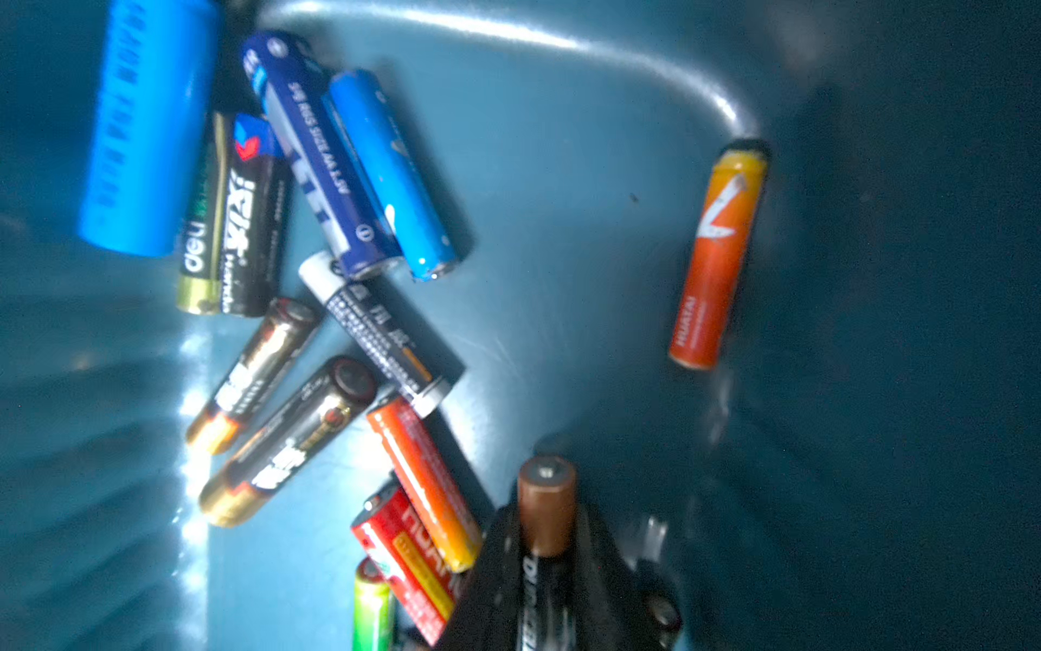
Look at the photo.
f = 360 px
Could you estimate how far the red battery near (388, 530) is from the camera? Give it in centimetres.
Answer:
8.7 cm
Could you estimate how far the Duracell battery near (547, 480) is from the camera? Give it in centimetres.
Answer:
8.2 cm
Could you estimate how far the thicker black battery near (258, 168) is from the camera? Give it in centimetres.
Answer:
7.8 cm
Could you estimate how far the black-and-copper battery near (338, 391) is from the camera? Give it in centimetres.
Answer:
8.3 cm
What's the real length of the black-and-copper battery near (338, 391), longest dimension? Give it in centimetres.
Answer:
5.2 cm
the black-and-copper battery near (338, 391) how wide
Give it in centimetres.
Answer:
1.3 cm
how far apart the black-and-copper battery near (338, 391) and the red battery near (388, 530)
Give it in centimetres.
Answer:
3.3 cm
